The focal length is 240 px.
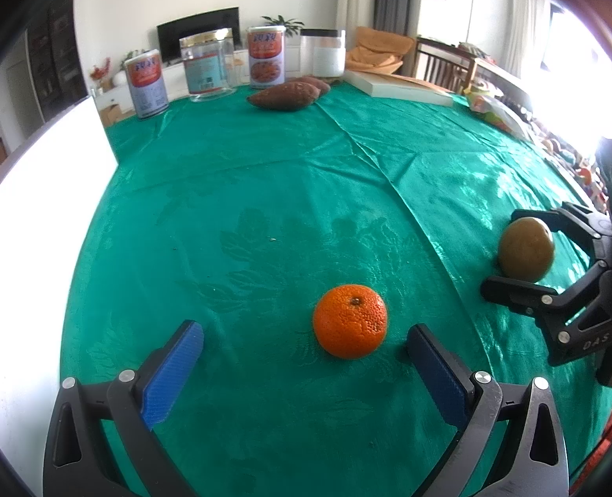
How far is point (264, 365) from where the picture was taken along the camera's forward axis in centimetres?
10.3

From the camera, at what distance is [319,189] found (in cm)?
17.9

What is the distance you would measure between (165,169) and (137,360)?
180mm

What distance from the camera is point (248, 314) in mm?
118

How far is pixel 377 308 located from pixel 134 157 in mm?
300

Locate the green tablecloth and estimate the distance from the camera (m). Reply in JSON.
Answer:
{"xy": [268, 183], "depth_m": 0.183}

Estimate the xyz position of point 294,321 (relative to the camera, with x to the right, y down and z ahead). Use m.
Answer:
(-0.006, 0.036, 0.117)

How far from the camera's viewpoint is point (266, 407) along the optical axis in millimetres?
90

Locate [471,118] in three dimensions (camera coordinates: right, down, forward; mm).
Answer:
(344, -274, 364)

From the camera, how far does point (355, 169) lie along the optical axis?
0.199 meters

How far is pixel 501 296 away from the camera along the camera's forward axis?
0.111m

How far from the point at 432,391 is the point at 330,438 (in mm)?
48

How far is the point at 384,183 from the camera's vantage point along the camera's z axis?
18.7 centimetres

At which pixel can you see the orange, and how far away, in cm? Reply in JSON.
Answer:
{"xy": [349, 321], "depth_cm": 9.1}

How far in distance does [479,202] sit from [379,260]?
13.6cm

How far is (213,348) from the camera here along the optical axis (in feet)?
0.348

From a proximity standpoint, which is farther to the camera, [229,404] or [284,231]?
[284,231]

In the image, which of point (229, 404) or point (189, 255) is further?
point (189, 255)

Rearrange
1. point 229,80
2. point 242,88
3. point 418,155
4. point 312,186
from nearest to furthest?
point 312,186 < point 418,155 < point 229,80 < point 242,88
